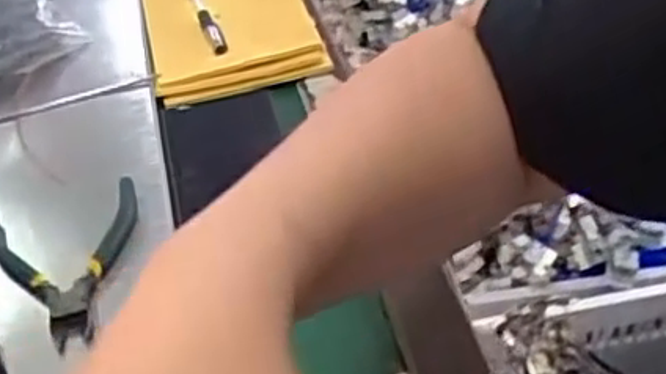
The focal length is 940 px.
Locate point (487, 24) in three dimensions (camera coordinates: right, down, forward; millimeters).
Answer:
(67, -71, 419)

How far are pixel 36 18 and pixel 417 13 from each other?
2.605 ft

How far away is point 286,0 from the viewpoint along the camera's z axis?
98.8 cm

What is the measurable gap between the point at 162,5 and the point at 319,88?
6.94 inches

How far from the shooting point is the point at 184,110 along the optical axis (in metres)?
0.664

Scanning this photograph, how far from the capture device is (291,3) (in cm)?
99.9

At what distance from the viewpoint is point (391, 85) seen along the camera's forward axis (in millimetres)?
399

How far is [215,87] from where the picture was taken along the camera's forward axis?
0.682m

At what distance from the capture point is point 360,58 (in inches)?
59.07

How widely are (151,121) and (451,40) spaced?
0.272 meters

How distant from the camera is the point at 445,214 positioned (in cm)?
39.1

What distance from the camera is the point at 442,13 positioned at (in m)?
1.441

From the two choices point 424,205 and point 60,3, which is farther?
point 60,3

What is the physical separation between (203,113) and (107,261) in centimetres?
19.2

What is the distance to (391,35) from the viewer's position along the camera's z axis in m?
1.417

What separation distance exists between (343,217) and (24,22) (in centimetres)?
46.5

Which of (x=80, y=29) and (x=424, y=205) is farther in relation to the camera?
(x=80, y=29)

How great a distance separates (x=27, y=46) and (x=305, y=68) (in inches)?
8.42

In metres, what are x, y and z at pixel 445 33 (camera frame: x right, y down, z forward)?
(0.050, -0.069, 0.430)

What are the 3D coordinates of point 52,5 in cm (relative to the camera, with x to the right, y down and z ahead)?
(-22.4, -14.5, 73.2)
